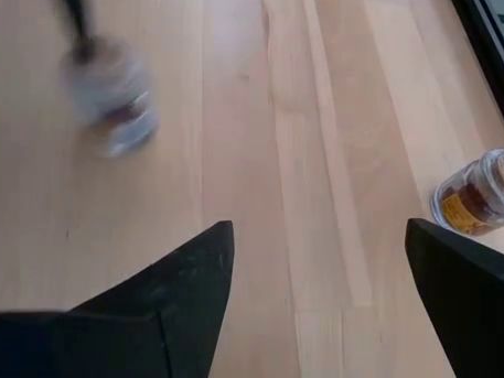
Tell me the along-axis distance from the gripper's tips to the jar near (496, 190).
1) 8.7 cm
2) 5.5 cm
1
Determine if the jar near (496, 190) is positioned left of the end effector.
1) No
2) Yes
1
